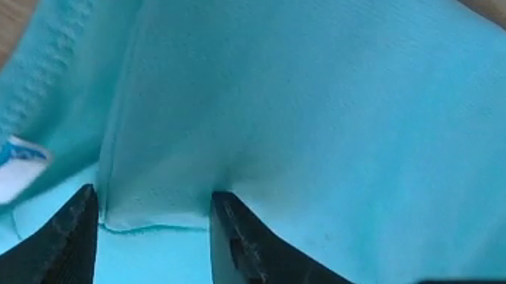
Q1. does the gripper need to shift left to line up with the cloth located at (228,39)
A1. no

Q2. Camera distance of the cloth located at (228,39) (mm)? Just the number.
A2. 141

